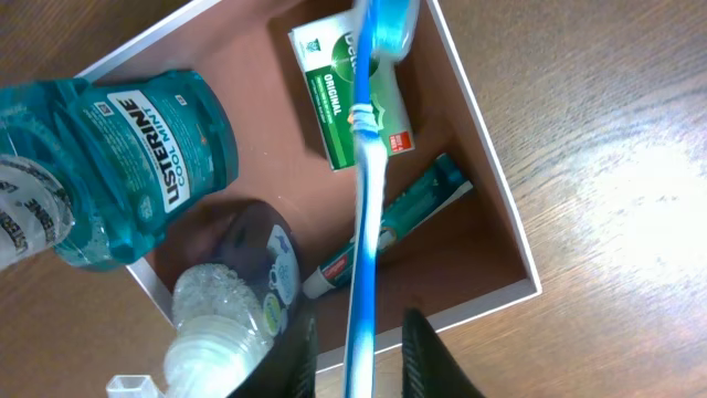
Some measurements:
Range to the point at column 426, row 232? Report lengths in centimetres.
approximately 26.6 cm

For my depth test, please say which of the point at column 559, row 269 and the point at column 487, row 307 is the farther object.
the point at column 559, row 269

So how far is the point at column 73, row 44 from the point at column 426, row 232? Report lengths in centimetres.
approximately 27.9 cm

